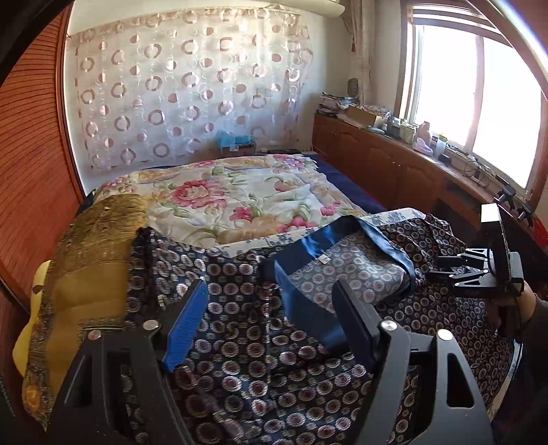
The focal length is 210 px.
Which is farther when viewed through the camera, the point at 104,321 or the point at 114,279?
the point at 114,279

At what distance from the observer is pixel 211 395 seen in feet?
0.43

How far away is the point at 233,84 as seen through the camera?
151.1 centimetres

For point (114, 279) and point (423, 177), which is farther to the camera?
point (423, 177)

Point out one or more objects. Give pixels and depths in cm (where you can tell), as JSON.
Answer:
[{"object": "wooden panel", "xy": [30, 153]}, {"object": "bed", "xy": [239, 191], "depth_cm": 96.2}, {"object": "mustard-yellow cloth", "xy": [92, 266], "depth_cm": 16.0}, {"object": "turned-back blue collar", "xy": [308, 247]}]

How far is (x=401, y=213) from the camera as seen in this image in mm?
410

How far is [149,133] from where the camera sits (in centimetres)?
147.0

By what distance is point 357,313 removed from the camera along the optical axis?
0.08 meters

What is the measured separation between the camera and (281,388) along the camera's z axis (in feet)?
0.52

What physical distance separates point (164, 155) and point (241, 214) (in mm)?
1322

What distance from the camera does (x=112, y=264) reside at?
0.17m

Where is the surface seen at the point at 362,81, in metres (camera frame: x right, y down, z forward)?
(0.929, -1.466, 1.556)

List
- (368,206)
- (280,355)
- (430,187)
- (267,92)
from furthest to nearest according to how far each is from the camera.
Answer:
1. (267,92)
2. (430,187)
3. (368,206)
4. (280,355)

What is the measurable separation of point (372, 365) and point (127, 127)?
201.6 centimetres

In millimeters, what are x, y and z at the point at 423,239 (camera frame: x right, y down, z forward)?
(300, 18, 332)

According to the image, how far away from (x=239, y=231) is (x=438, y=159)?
154.1 centimetres

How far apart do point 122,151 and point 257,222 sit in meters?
1.57

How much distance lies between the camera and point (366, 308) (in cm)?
8.1
